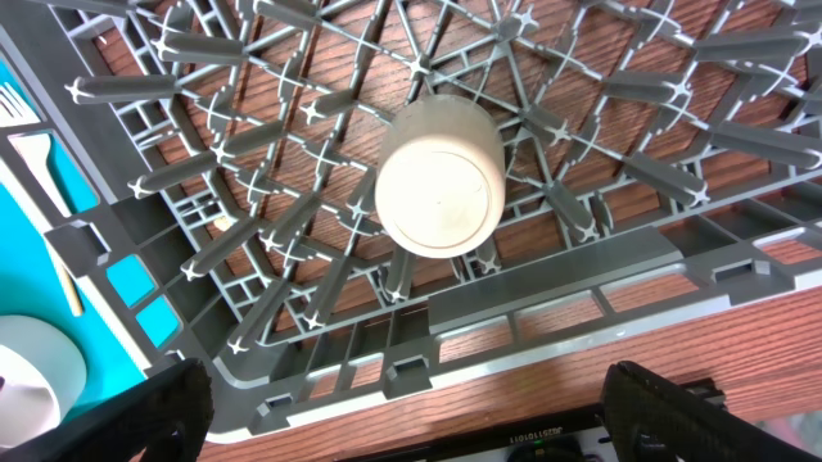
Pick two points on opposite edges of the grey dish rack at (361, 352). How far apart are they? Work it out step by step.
True span ≈ 21.8 cm
Edge pixels: (411, 27), (411, 393)
Span in pixels = 393 − 27 = 366 px
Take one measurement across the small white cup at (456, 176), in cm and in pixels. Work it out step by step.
True span ≈ 5.3 cm
Edge pixels: (378, 176), (504, 176)
Span in pixels = 504 − 378 = 126 px
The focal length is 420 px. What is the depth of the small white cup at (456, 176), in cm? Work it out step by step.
Distance from the camera = focal length × true span ÷ span in pixels = 420 × 5.3 ÷ 126 = 17.7 cm
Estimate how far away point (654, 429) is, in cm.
7.7
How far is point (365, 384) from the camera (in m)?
0.265
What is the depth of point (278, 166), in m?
0.302
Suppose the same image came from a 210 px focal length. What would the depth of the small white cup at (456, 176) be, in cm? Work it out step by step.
Distance from the camera = focal length × true span ÷ span in pixels = 210 × 5.3 ÷ 126 = 8.8 cm
